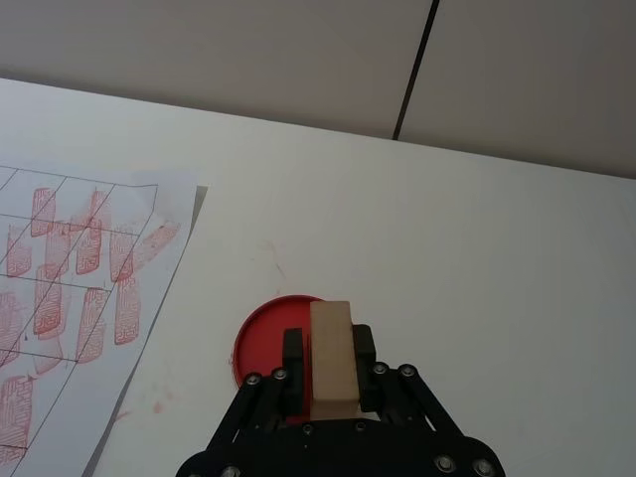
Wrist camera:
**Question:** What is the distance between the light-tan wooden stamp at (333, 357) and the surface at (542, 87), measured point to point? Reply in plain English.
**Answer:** Somewhere around 27.5 centimeters.

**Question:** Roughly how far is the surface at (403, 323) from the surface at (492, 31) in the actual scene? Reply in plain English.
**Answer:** That's roughly 21.5 centimeters.

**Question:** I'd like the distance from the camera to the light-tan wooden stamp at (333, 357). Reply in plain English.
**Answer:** I'd say 15.2 centimeters.

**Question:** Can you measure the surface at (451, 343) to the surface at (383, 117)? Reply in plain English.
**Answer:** I'd say 19.4 centimeters.

